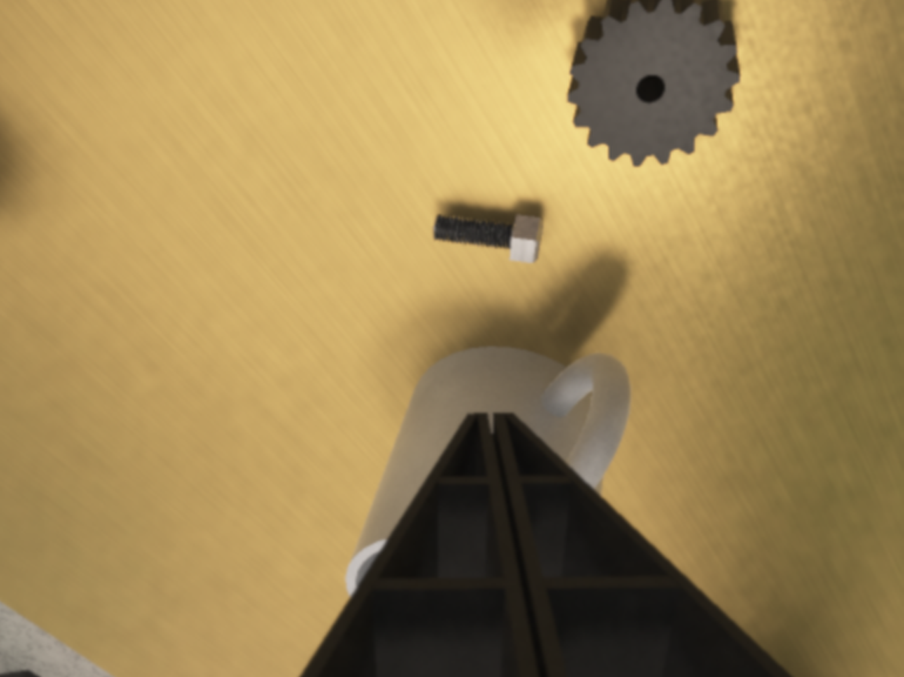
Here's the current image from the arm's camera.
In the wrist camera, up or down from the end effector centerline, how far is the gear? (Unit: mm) Go 53 millimetres up.
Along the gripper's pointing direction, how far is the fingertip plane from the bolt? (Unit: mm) 107 millimetres in the pointing direction.
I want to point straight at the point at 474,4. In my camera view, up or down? That's a move up.
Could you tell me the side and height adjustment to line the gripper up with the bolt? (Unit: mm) Needs 10 millimetres right and 5 millimetres up to point at the bolt.
